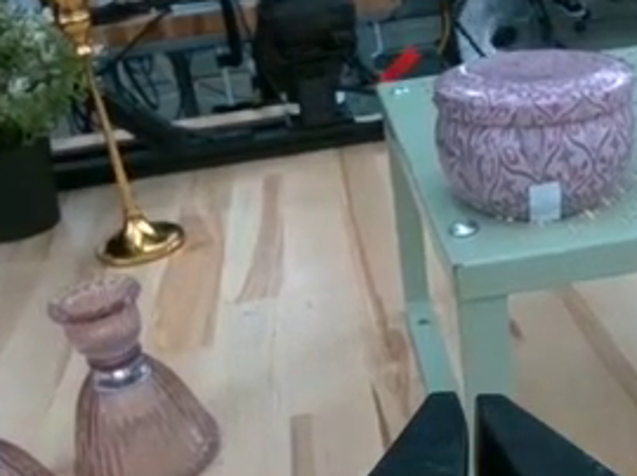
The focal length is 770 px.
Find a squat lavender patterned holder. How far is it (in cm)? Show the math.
Pixel: (536, 104)
Opposite edges: (437, 135), (633, 135)
Apparent size = 633 - 437 = 196 px
Actual size ≈ 5.9 cm
Depth = focal length * actual size / apparent size = 770 * 5.9 / 196 = 23.2 cm
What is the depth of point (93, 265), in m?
0.566
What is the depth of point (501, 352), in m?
0.235
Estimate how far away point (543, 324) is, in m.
0.432
